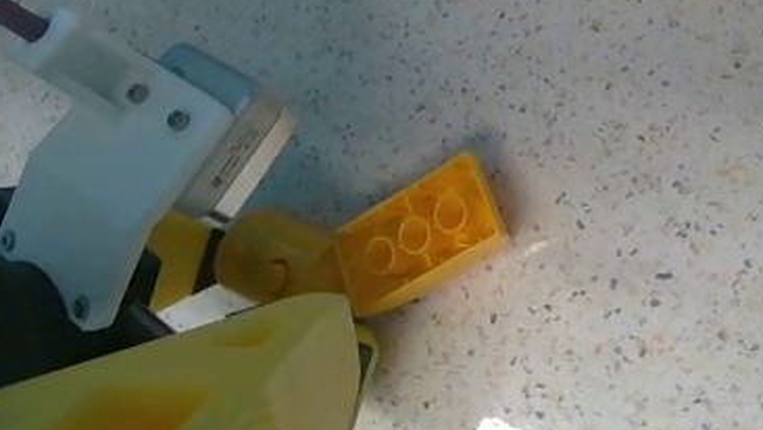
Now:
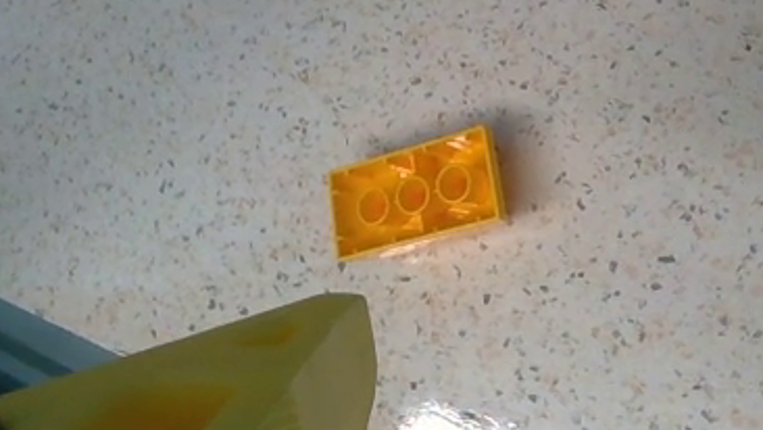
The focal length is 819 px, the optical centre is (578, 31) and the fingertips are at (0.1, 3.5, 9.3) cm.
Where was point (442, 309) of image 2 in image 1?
[452, 330]
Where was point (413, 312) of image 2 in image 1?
[424, 332]
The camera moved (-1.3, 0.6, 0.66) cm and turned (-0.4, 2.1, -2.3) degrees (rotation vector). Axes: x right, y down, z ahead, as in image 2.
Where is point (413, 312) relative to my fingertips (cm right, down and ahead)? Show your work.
In image 1: (424, 332)
Lens distortion: small
Corrected for the turn = (424, 332) rotated by (0.4, -2.1, 2.3) degrees = (381, 321)
Shift in x = 381 - 413 = -32 px
Pixels from centre = 381 - 578 = -197 px
Depth = (focal length * move right - pixels from centre * move ahead) / shift = (819 * (-1.3) - (-197) * 0.66) / (-32) = (-1064.7 - (-130.02)) / (-32) = -934.68 / (-32) = 29.2 cm
Right of the camera = (x - centre x) * depth / focal length = (413 - 578) * 29.2 / 819 = -5.9 cm
Down from the camera = (y - centre y) * depth / focal length = (312 - 31) * 29.2 / 819 = 10.0 cm
Offset = (right, down, depth) - fingertips = (-5.9, 10.0, 29.2) - (0.1, 3.5, 9.3) = (-6.0, 6.5, 19.9) cm
Between the fingers? no
